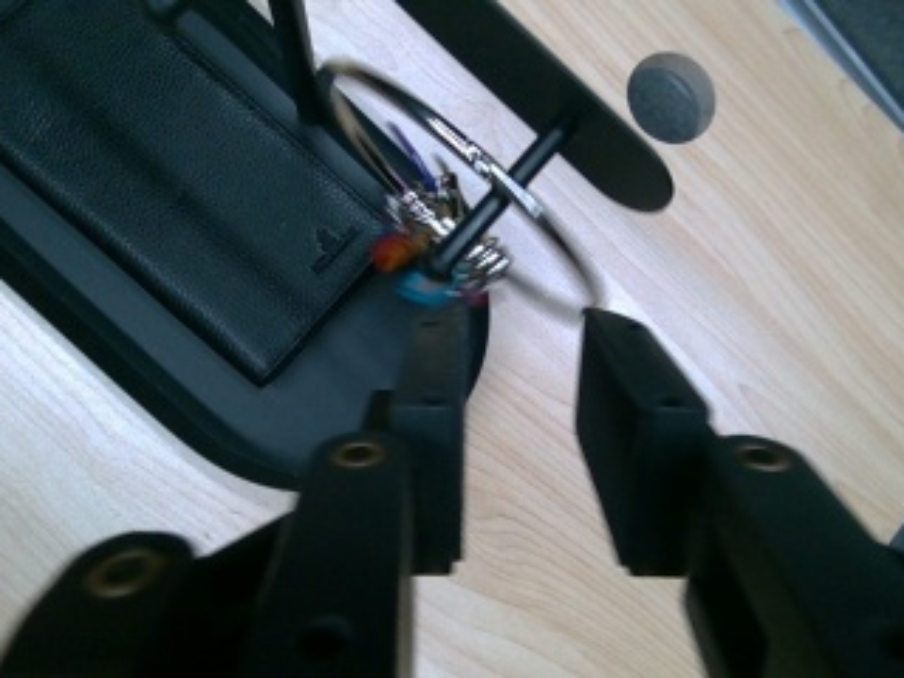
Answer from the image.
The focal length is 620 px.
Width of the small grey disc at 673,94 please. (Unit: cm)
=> ~4.7 centimetres
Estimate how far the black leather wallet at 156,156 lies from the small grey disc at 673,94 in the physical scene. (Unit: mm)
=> ~260 millimetres
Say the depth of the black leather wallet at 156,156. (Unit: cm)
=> ~28.3 centimetres
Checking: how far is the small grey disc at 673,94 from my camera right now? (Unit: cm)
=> ~32.4 centimetres
